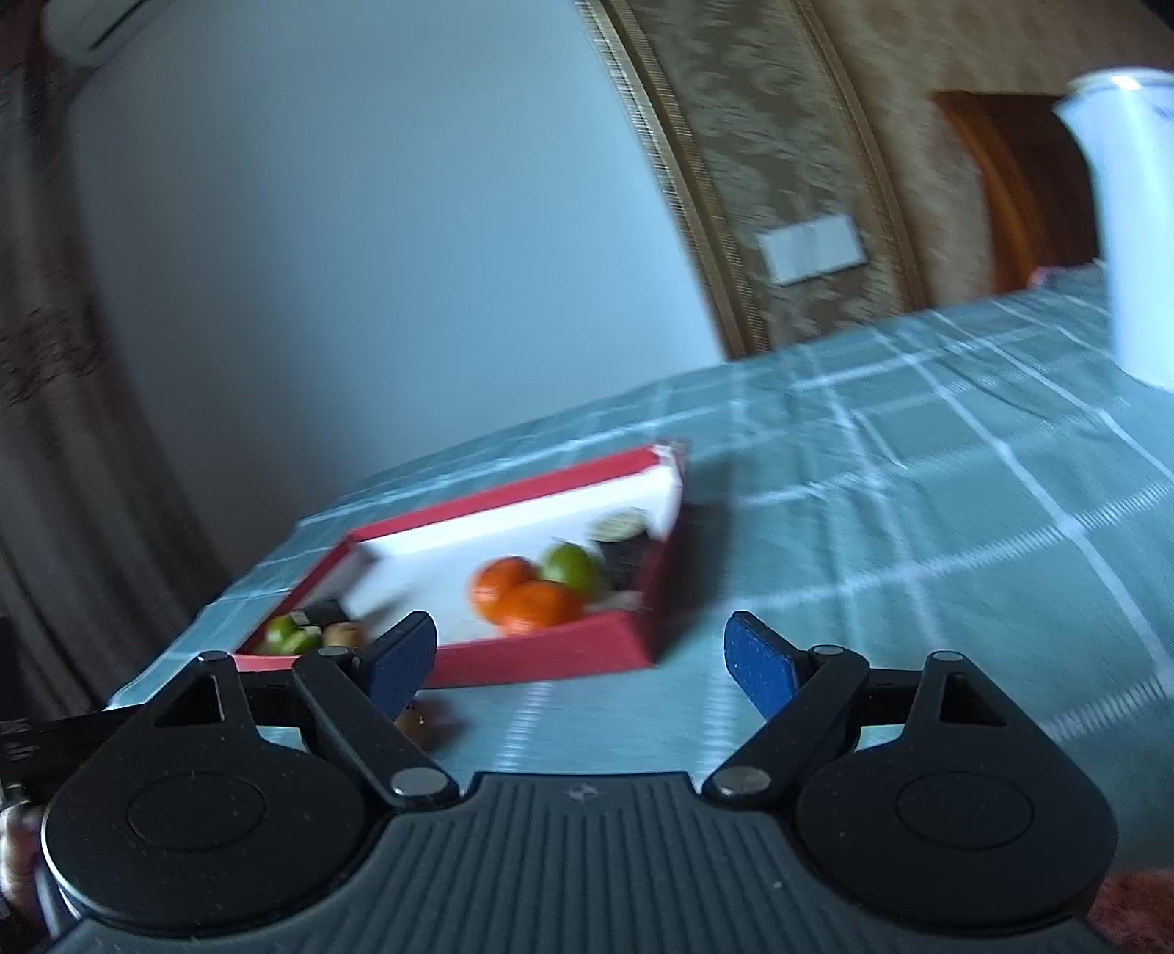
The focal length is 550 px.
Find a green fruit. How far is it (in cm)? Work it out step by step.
Position in the image: (569, 564)
Endpoints: (546, 554), (601, 583)
Apparent span = √((601 − 546)² + (583 − 554)²) = 62 px
Physical span ≈ 3.5 cm
Depth = focal length × physical span ÷ apparent span = 550 × 3.5 ÷ 62 = 31.0 cm
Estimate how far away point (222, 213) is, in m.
0.843
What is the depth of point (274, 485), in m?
1.046
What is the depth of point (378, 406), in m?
0.984
